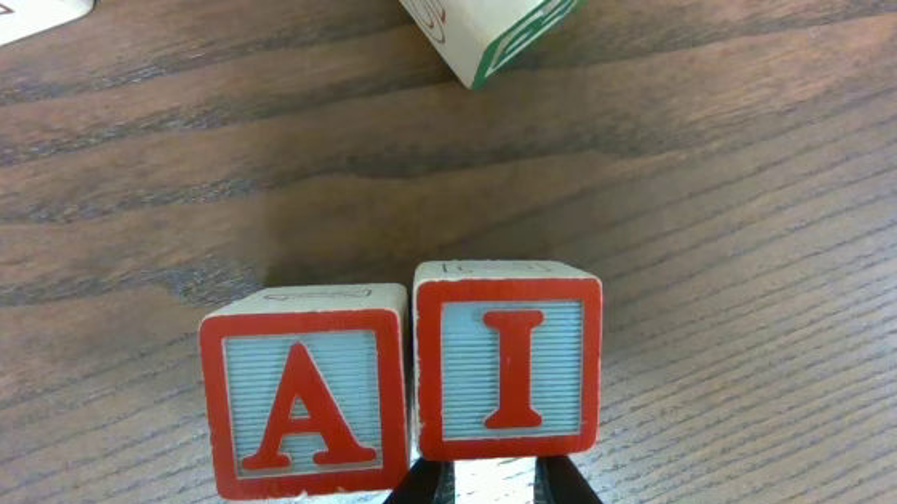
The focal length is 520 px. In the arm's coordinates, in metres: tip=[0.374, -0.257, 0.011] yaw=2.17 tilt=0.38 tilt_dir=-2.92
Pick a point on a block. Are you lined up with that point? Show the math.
Block: at (300, 346)
Where the gripper would land: (473, 431)
Gap right in the picture ≈ -0.029 m
Gap up in the picture ≈ 0.026 m
Picture right, in the arm's axes = (cos(yaw), sin(yaw)) = (cos(2.17), sin(2.17)) = (-0.564, 0.826)
Picture up, in the arm's axes = (-sin(yaw), cos(yaw)) = (-0.826, -0.564)
Move = gap right × picture right + gap up × picture up = -0.029 × (-0.564, 0.826) + 0.026 × (-0.826, -0.564) = (-0.005, -0.039) m
New position = tip + move = (0.374, -0.257) + (-0.005, -0.039) = (0.369, -0.296) m
Distance to move = √((-0.005)² + (-0.039)²) = 0.039 m
Lined up (within 0.02 m)? 0.039 ≥ 0.02, so no
